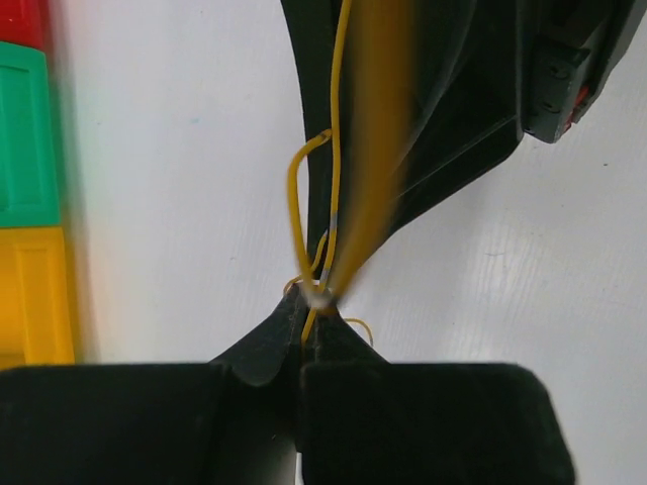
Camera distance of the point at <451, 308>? 27.5 cm
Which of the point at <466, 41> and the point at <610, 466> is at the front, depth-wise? the point at <466, 41>
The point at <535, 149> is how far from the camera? 25.5 cm
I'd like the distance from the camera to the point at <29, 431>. 3.0 cm
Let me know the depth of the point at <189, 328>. 30.5 cm
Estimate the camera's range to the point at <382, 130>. 8.7 cm
